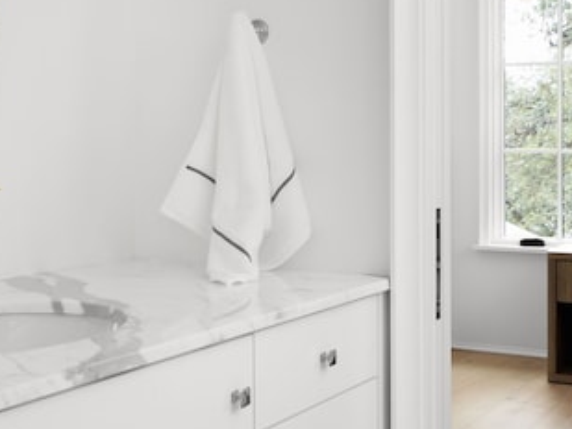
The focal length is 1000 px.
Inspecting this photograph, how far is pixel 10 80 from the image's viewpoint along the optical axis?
5.93 ft

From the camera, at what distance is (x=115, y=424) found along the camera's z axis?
4.08 feet

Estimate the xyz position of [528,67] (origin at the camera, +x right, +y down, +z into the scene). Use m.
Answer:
(1.30, -0.79, 5.37)

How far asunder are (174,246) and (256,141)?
369 millimetres

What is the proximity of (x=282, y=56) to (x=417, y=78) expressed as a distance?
0.29 m

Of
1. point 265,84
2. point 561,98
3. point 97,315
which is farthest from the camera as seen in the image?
point 561,98

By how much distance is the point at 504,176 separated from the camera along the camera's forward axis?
5468 mm

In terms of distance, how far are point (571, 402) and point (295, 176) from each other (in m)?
2.97

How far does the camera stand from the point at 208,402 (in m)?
1.42

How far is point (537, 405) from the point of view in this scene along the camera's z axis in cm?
437

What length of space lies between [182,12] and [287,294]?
684mm

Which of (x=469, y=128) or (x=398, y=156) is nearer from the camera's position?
(x=398, y=156)

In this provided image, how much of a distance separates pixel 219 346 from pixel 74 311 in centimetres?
28

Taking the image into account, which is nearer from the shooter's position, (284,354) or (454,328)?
(284,354)

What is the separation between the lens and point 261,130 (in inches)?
73.1

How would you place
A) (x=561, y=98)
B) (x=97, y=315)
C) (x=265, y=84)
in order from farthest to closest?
(x=561, y=98), (x=265, y=84), (x=97, y=315)

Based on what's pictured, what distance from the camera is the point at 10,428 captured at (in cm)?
109

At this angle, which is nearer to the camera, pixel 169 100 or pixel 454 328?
pixel 169 100

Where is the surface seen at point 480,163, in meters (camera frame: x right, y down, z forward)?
(1.05, -0.28, 5.41)

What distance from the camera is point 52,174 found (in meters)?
1.91

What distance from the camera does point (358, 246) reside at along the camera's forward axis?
6.23 feet

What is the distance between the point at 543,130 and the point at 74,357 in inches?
176

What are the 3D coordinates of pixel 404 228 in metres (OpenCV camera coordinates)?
(0.22, 0.02, 1.84)
